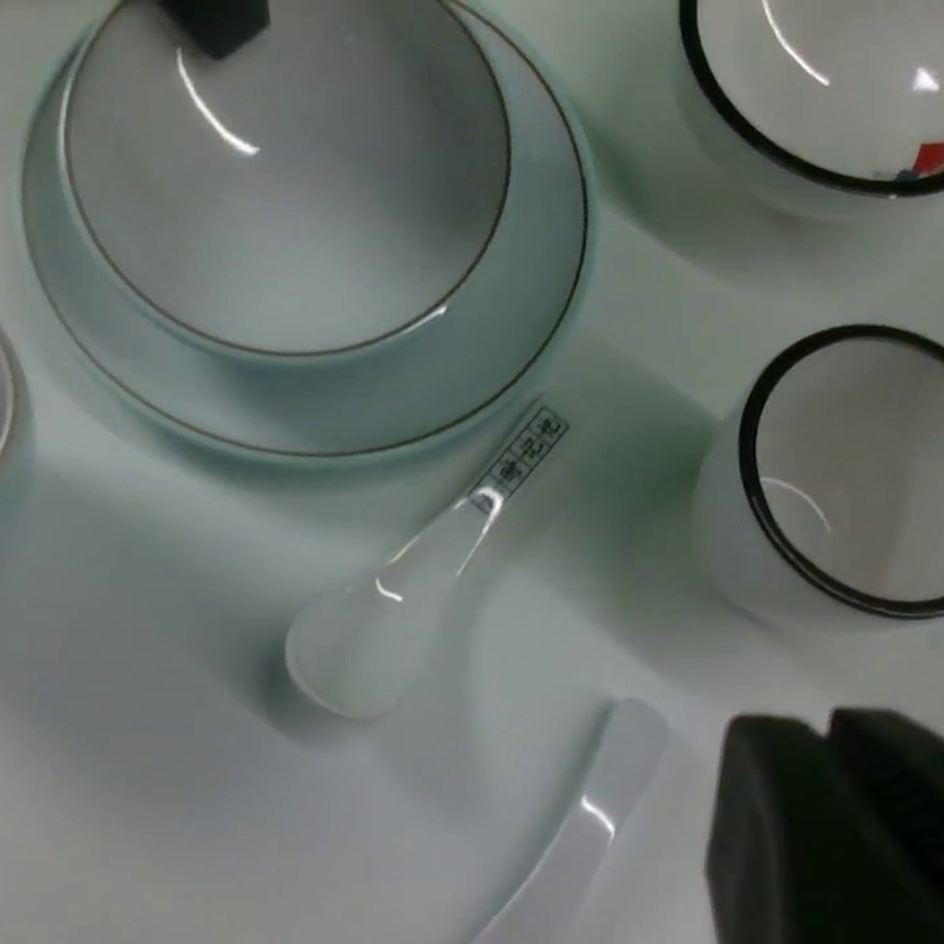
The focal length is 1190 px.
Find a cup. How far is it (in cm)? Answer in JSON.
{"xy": [865, 473], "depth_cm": 35.4}
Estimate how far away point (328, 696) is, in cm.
34.7
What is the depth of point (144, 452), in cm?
36.9
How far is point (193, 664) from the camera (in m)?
0.350
